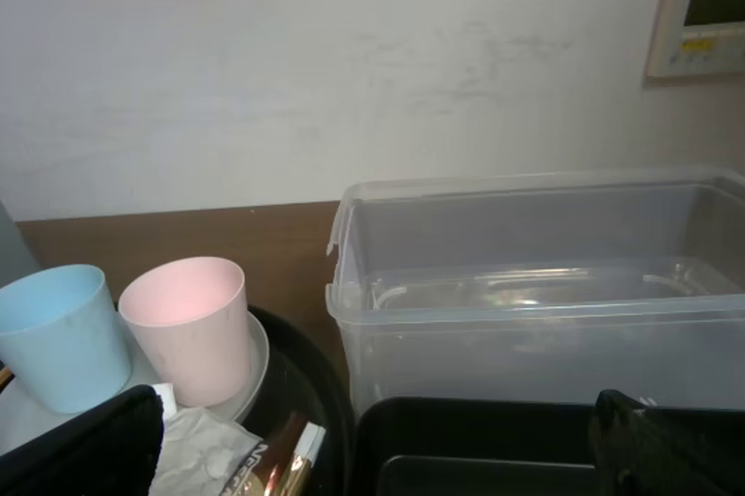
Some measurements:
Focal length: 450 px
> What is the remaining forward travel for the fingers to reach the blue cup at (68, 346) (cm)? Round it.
15 centimetres
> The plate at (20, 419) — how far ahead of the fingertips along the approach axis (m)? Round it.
0.15 metres
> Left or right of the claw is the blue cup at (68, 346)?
left
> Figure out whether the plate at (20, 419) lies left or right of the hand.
left
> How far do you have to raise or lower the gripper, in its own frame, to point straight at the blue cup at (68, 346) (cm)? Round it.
down: 10 centimetres
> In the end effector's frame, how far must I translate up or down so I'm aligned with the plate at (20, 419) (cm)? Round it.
down: 16 centimetres
